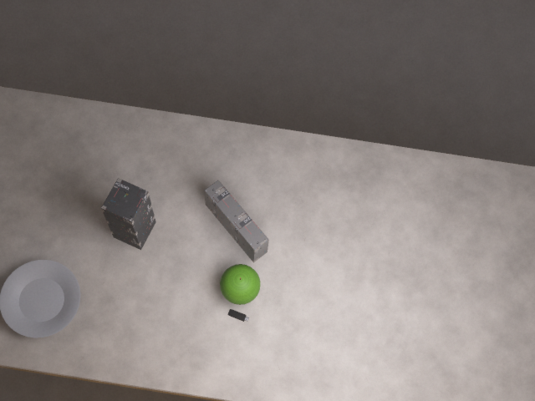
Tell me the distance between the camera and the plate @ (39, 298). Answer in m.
Depth: 1.75 m.
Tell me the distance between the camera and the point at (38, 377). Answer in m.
Approximately 2.31 m.
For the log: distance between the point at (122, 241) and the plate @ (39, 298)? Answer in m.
Just about 0.20 m.
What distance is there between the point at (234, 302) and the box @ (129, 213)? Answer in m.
About 0.28 m.
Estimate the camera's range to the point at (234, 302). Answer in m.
Roughly 1.72 m.
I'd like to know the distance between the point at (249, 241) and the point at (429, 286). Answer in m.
roughly 0.39 m
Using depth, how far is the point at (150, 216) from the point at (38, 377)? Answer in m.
Roughly 0.80 m in a straight line.
